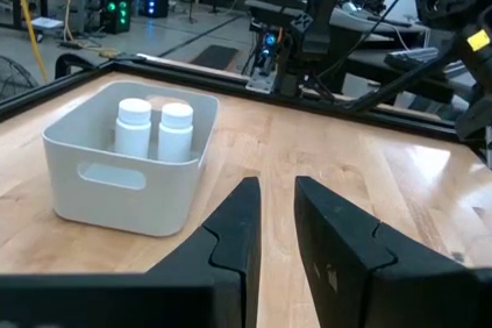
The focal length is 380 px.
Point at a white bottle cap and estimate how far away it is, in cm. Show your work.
Pixel: (178, 112)
Edge pixels: (162, 115), (192, 115)
Size in the image = 192 − 162 = 30 px
True size ≈ 3.5 cm
Distance = focal length × true size / size in the image = 380 × 3.5 / 30 = 44.3 cm
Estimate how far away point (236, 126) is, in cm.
62.2
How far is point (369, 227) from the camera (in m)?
0.073
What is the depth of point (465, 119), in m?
0.362
